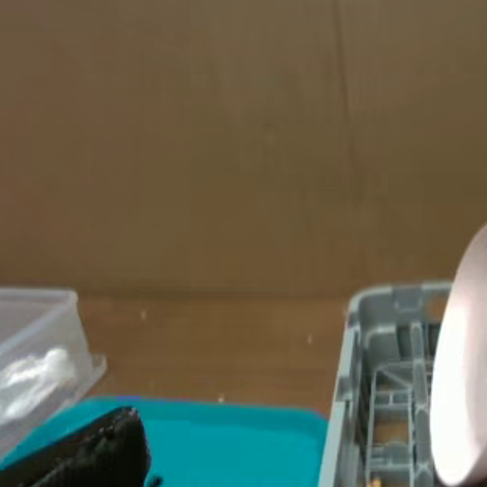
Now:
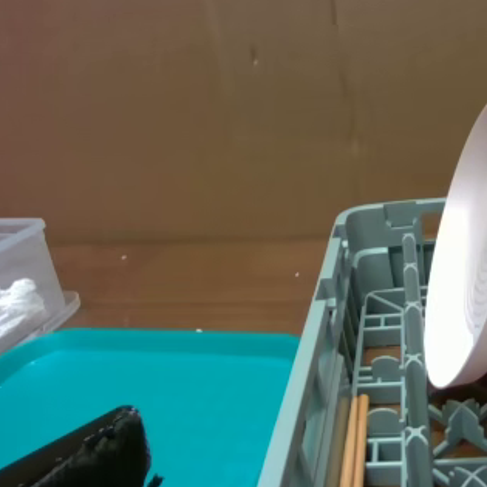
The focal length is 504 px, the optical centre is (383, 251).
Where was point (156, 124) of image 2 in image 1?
[177, 192]
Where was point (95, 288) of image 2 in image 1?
[118, 348]
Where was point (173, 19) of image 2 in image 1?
[197, 100]
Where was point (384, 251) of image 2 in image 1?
[392, 330]
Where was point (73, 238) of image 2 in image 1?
[94, 292]
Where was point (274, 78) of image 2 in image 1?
[289, 154]
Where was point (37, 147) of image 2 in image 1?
[64, 209]
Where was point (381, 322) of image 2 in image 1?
[389, 399]
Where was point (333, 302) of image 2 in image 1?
[350, 395]
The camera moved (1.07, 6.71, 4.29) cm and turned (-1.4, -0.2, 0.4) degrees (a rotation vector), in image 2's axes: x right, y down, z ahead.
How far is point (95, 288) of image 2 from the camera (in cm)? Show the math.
In image 1: (118, 348)
Lens distortion: small
Corrected for the turn = (118, 348) rotated by (1.4, 0.2, -0.4) degrees = (122, 337)
Shift in y = 337 - 288 = 49 px
Pixels from centre = 337 - 251 = 86 px
Depth = (focal length * move down - pixels from centre * move ahead) / shift = (504 * 6.71 - 86 * 4.29) / 49 = (3381.84 - 368.94) / 49 = 3012.9 / 49 = 61.5 cm
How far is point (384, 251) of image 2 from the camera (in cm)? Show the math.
In image 1: (392, 330)
Lens distortion: small
Corrected for the turn = (392, 330) rotated by (1.4, 0.2, -0.4) degrees = (394, 317)
Shift in y = 317 - 251 = 66 px
Pixels from centre = 317 - 251 = 66 px
Depth = (focal length * move down - pixels from centre * move ahead) / shift = (504 * 6.71 - 66 * 4.29) / 66 = (3381.84 - 283.14) / 66 = 3098.7 / 66 = 46.9 cm
